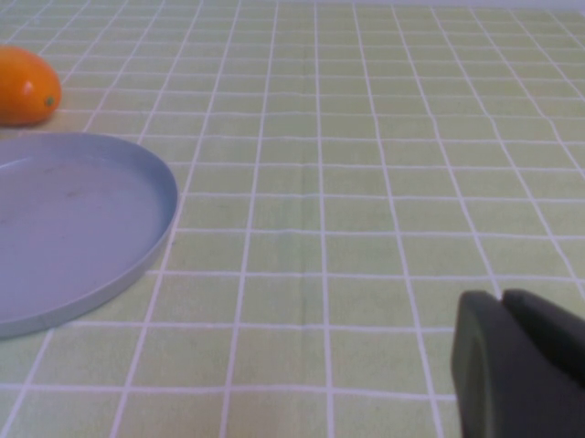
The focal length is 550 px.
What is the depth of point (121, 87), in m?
0.585
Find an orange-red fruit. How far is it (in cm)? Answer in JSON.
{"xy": [29, 81], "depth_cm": 47.9}
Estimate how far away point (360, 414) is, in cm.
27.7
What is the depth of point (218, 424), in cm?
27.1
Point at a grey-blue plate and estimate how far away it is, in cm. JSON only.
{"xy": [88, 200], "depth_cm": 41.9}
